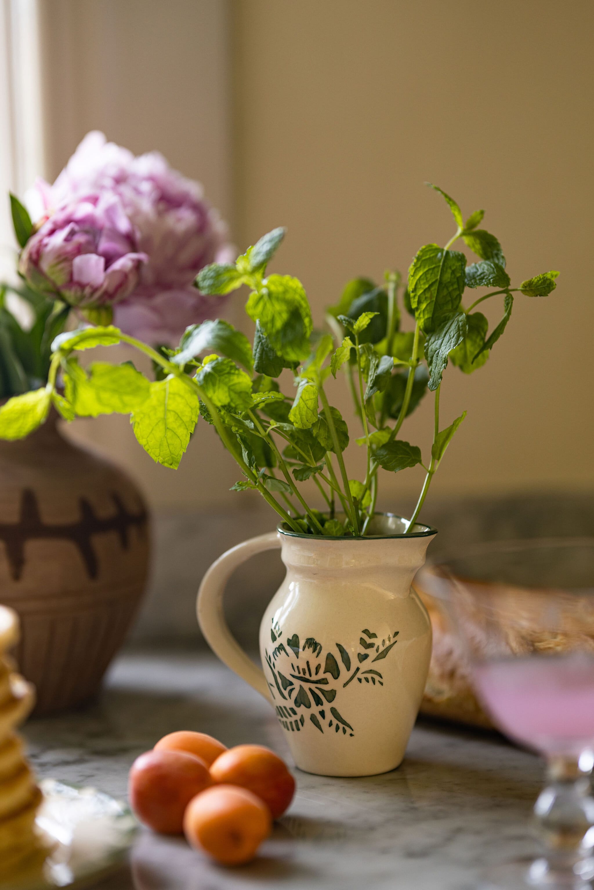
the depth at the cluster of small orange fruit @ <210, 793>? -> 58.1 cm
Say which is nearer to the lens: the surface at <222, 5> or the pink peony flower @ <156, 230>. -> The pink peony flower @ <156, 230>
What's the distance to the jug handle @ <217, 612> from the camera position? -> 72.8 cm
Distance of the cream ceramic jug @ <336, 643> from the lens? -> 65.3 cm
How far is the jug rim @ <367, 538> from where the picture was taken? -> 65.7 cm
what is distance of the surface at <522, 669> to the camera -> 53.4 cm
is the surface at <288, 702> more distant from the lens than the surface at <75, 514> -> Nope
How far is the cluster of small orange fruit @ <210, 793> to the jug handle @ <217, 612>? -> 15.9 cm
